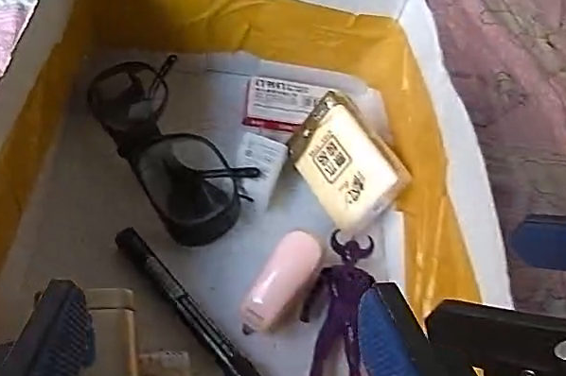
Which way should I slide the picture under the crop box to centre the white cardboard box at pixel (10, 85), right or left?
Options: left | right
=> right
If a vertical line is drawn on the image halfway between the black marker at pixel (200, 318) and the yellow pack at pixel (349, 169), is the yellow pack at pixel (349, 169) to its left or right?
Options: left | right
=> right
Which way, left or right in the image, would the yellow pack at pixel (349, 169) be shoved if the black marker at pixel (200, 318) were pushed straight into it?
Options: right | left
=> right
